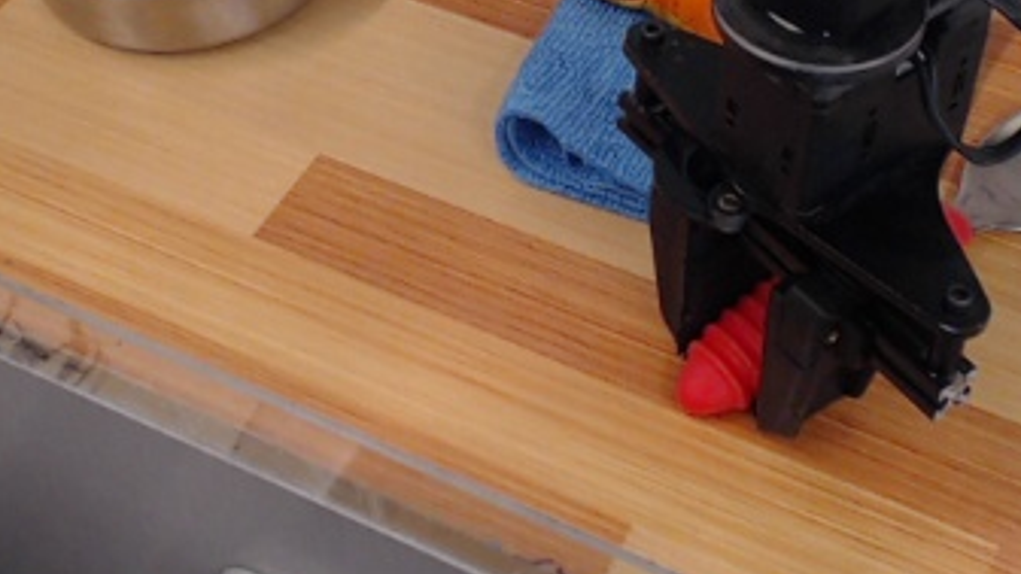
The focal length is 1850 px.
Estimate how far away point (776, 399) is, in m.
0.393
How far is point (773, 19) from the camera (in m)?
0.338
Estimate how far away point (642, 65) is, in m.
0.396
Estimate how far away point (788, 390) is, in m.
0.386
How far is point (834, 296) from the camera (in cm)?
36.7
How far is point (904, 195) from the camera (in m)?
0.368
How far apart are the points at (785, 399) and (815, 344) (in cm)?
2.6
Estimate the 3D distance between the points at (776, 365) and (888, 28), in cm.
8.6
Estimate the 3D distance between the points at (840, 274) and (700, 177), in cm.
4.1
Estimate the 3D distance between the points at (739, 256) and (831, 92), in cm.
8.6
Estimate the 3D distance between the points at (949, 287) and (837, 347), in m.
0.030
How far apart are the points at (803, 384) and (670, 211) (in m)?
0.046
